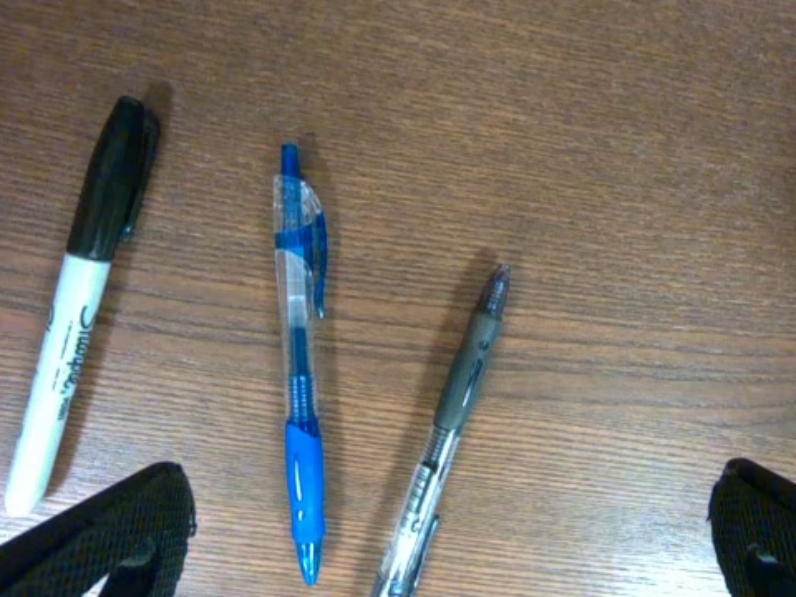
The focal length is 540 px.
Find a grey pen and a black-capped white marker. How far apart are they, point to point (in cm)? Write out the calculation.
Grey pen: at (417, 523), depth ≈ 17.9 cm
Black-capped white marker: at (121, 160), depth ≈ 16.0 cm
Offset in the image plane ≈ 14.5 cm
Depth offset = 17.9 - 16.0 = 1.9 cm
Total distance = sqrt(offset in the image plane^2 + depth offset^2) = sqrt(14.5^2 + 1.9^2) = 14.6 cm
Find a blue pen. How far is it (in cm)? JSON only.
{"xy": [299, 209], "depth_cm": 16.9}
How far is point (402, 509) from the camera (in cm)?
18.1
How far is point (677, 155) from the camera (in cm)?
18.6
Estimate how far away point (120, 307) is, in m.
0.174
